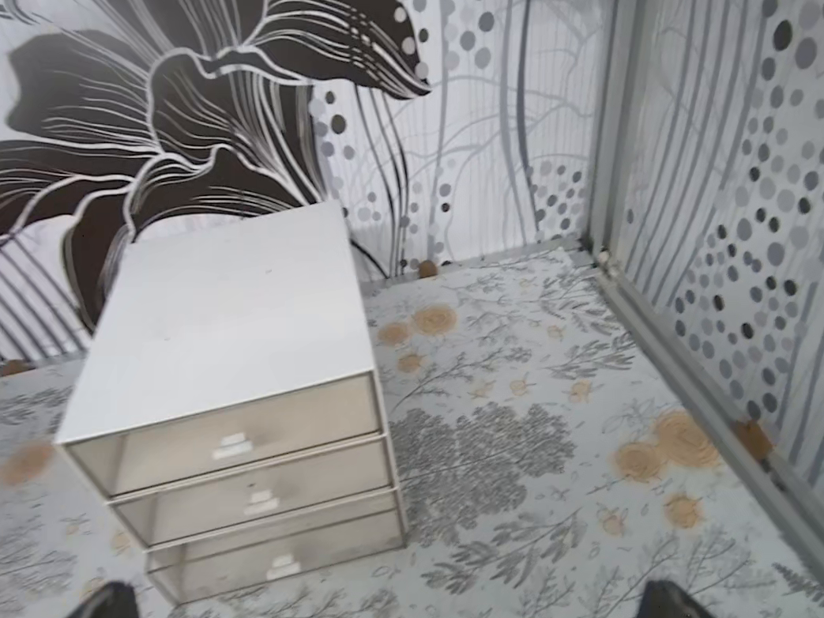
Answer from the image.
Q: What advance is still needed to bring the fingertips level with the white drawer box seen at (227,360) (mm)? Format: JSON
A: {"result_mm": 173}
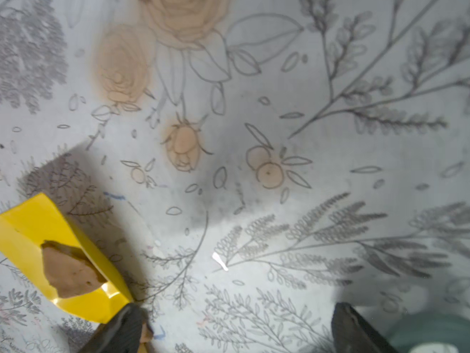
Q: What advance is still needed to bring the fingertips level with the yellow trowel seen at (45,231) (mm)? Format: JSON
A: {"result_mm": 40}
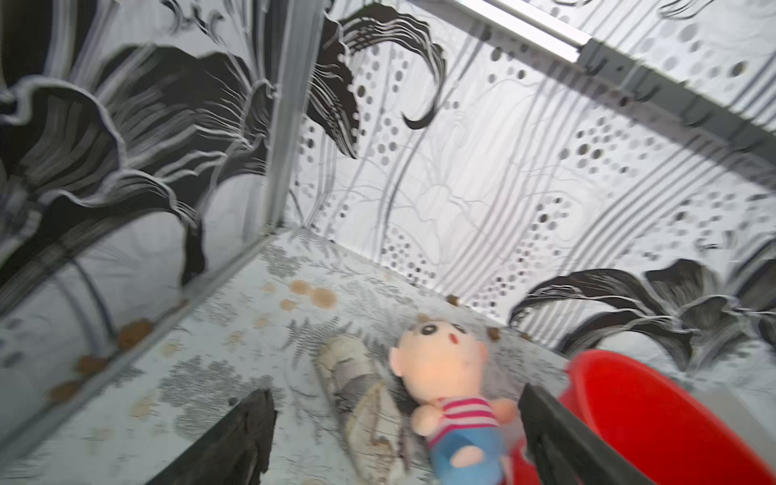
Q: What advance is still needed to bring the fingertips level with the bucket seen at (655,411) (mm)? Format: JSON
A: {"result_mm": 137}
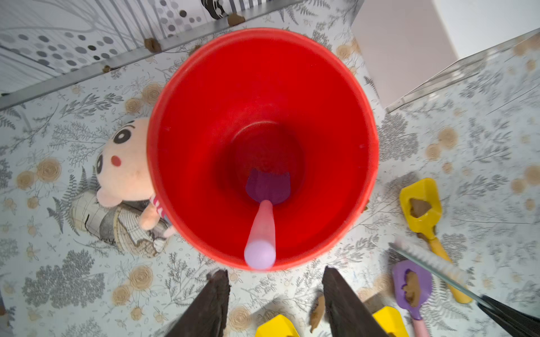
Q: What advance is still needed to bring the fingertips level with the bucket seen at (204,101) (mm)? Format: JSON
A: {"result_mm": 155}
